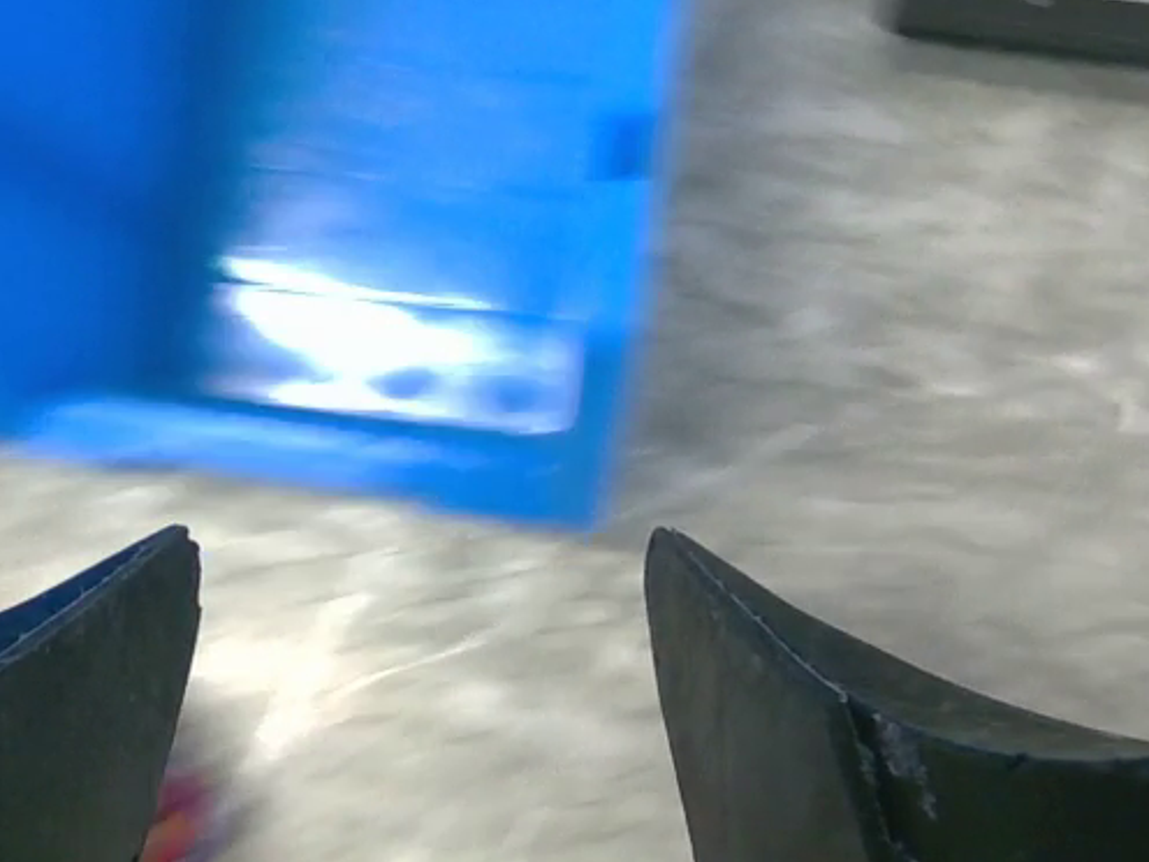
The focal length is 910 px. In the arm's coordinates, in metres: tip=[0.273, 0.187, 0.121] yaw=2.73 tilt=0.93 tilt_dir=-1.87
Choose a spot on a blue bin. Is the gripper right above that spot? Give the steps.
Blue bin: pixel (237, 179)
Where the gripper would land: (500, 517)
Gap right in the image ≈ -0.078 m
Gap up in the image ≈ 0.100 m
Image right, in the arm's axes = (cos(yaw), sin(yaw)) = (cos(2.73), sin(2.73)) = (-0.916, 0.400)
Image up, in the arm's axes = (-sin(yaw), cos(yaw)) = (-0.400, -0.916)
Move = gap right × image right + gap up × image up = -0.078 × (-0.916, 0.400) + 0.100 × (-0.400, -0.916) = (0.031, -0.123) m
New position = tip + move = (0.273, 0.187) + (0.031, -0.123) = (0.304, 0.064) m
Distance to move = √(0.031² + (-0.123)²) = 0.127 m
Lined up (within 0.02 m)? 0.127 ≥ 0.02, so no
